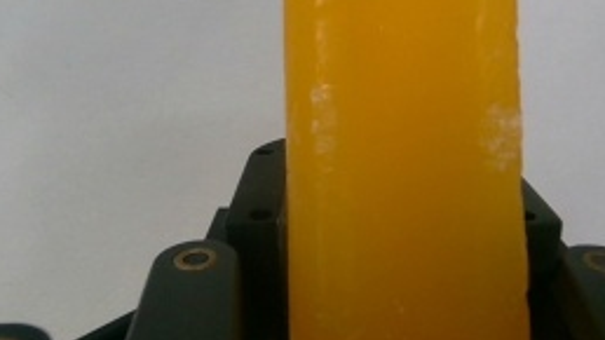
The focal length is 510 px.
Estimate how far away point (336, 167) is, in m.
0.073
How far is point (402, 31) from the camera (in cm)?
7.3
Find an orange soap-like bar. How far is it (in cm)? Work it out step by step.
Location: (409, 259)
Edges: (290, 196), (520, 192)
Size in pixels = √((520 − 290)² + (196 − 192)²) = 230 px
Real size ≈ 3.4 cm
Depth = focal length × real size / size in pixels = 510 × 3.4 / 230 = 7.5 cm
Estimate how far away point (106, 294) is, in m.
0.157
